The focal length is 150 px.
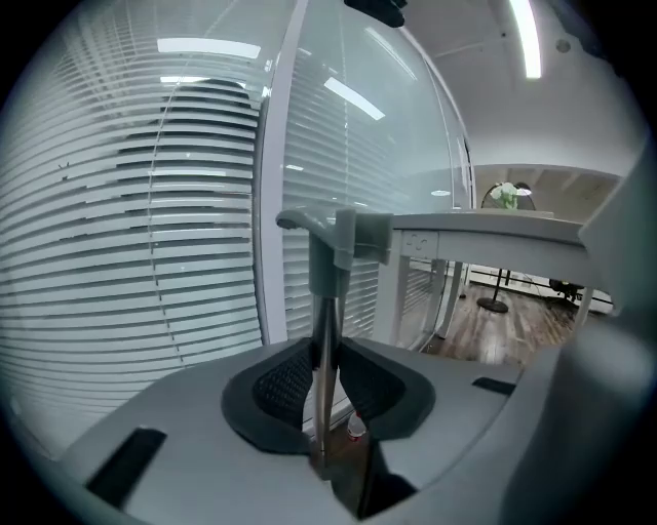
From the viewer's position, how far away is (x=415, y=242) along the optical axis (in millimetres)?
249

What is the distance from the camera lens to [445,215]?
190 millimetres

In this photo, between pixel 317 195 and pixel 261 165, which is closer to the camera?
pixel 261 165

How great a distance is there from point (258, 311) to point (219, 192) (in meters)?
0.20

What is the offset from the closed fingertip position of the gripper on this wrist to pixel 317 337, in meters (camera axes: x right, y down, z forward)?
(-0.014, -0.005, -0.017)

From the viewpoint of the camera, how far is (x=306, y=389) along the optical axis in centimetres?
8.8

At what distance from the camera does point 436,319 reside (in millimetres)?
917

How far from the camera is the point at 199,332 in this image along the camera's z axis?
189 mm

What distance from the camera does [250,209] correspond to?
0.697 feet

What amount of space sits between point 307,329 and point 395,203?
40.7 cm

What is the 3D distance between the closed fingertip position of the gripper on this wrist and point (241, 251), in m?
0.19

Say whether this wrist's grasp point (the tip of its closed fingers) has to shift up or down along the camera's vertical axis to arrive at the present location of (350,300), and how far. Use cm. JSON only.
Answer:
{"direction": "down", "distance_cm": 3.8}

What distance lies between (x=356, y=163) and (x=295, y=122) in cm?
15.7

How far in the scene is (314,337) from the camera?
0.09 metres

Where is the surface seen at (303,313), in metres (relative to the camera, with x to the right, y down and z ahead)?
(-0.047, 0.099, 0.292)

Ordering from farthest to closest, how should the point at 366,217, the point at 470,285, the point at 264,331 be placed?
the point at 470,285 → the point at 264,331 → the point at 366,217

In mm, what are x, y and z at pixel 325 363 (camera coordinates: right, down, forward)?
(-1, 68, 94)

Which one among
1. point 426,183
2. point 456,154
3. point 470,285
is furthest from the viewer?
point 470,285

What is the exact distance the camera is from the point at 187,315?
0.577ft

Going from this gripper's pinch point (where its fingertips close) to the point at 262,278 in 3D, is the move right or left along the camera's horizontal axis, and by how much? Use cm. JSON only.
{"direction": "left", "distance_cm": 10.6}

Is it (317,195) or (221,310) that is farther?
(317,195)

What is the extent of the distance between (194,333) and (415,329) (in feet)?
3.02

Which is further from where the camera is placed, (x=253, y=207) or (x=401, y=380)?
(x=253, y=207)

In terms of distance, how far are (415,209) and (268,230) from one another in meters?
0.50

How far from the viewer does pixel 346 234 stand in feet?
0.24

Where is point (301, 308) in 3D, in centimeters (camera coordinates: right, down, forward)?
(-5.0, 8.8, 28.8)

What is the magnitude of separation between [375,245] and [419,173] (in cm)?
61.0
